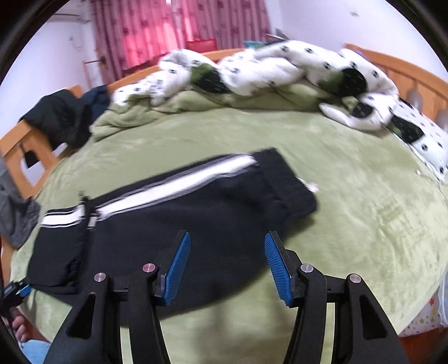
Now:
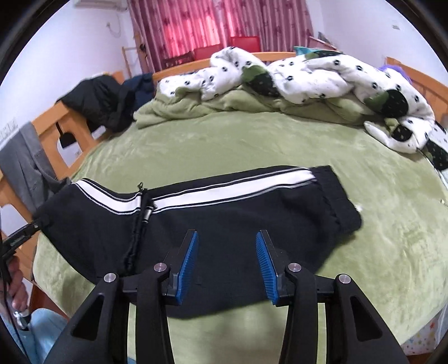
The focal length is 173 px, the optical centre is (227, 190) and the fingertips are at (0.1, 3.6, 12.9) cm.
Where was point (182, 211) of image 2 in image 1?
[125, 215]
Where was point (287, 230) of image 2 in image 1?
[226, 223]
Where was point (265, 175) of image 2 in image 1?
[200, 166]
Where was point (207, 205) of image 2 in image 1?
[148, 207]
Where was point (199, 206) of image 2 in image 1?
[140, 208]
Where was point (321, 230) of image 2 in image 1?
[265, 218]
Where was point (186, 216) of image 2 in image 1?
[126, 220]
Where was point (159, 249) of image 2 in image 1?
[105, 255]
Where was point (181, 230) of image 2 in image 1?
[122, 235]
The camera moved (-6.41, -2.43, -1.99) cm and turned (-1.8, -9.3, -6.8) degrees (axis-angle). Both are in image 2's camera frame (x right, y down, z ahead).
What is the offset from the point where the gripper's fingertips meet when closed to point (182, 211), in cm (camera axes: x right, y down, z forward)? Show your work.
In image 1: (125, 215)
Lens distortion: too large to triangulate
Depth by eye ≈ 33.2 cm
Right of the camera ≈ -8.9 cm
Down from the camera ≈ 4.1 cm
From the fingertips = (right, down, depth) - fingertips = (-8.9, 4.1, 33.2) - (0.1, 3.6, 12.9) = (-9.0, 0.5, 20.3) cm
Between the fingers? no
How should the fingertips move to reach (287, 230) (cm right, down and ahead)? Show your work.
In image 1: (226, 223)
Lens distortion: too large to triangulate
Depth by eye ≈ 26.7 cm
Right of the camera ≈ 9.8 cm
Down from the camera ≈ 6.5 cm
From the fingertips = (right, down, depth) - fingertips = (9.8, 6.5, 26.7) - (0.1, 3.6, 12.9) = (9.7, 2.9, 13.8) cm
Between the fingers? no
